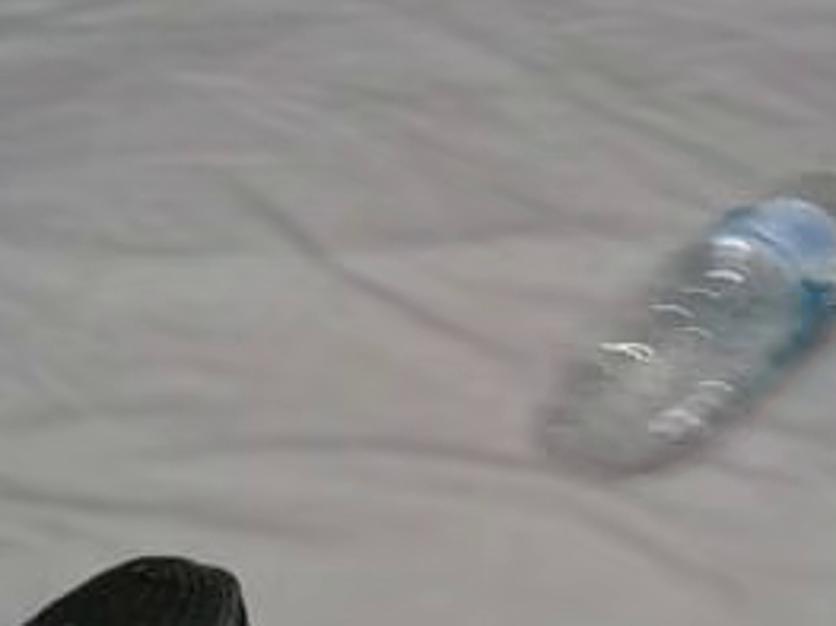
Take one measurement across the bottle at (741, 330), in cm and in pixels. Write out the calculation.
True size ≈ 6.0 cm
Edges: (678, 257), (778, 373)
Apparent size = sqrt((778 - 678)^2 + (373 - 257)^2) = 153 px
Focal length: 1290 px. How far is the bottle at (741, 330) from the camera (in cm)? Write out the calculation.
Distance = focal length * true size / apparent size = 1290 * 6.0 / 153 = 50.6 cm
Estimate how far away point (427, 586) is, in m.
0.420
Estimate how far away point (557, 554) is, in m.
0.425
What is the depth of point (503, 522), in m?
0.436
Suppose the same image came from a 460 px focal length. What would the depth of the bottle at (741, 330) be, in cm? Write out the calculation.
Distance = focal length * true size / apparent size = 460 * 6.0 / 153 = 18.0 cm
